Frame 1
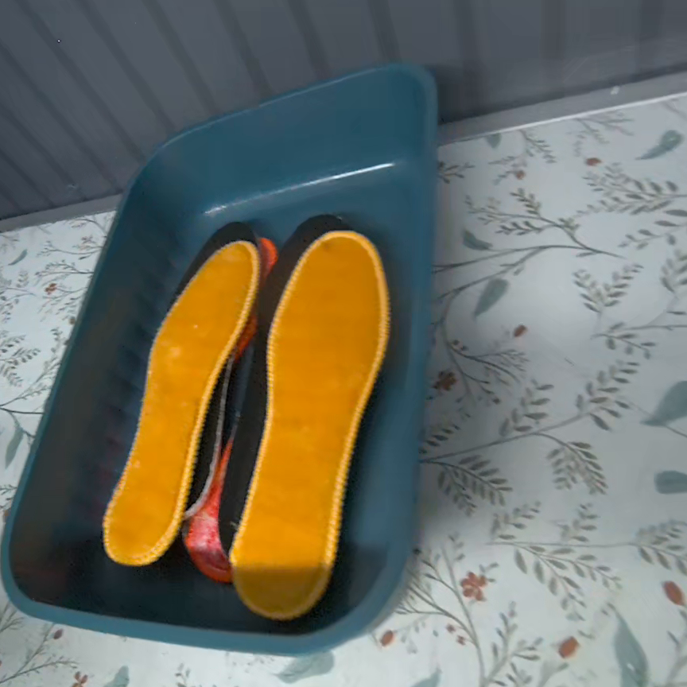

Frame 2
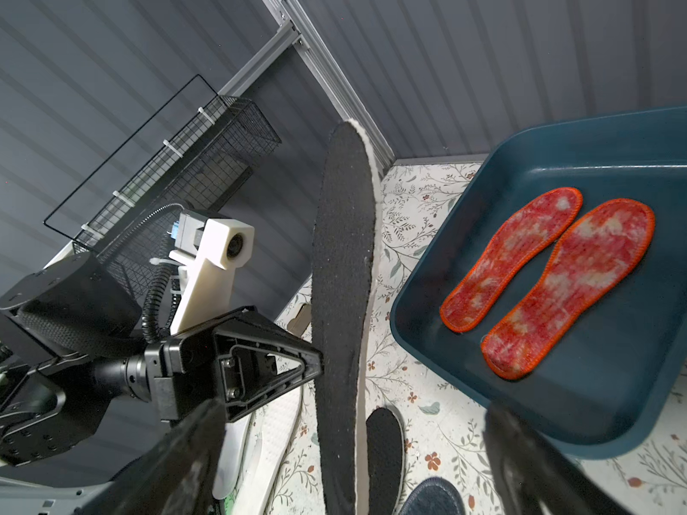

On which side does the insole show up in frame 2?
Right
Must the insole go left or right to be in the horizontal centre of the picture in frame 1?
Right
